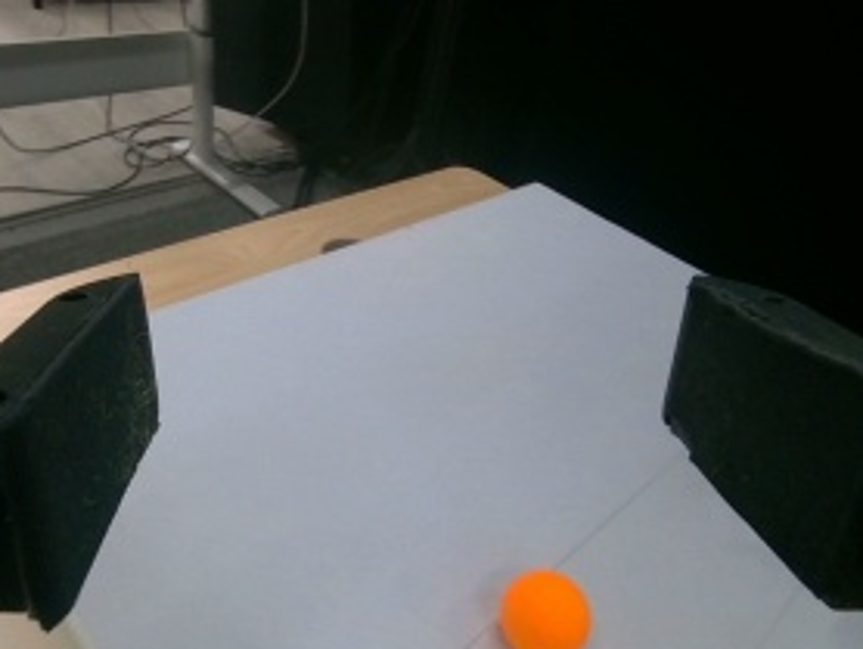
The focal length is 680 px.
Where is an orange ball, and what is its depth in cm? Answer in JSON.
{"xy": [544, 622], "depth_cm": 29.1}
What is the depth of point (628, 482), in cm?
40.9
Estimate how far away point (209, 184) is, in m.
2.138
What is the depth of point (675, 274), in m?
0.623
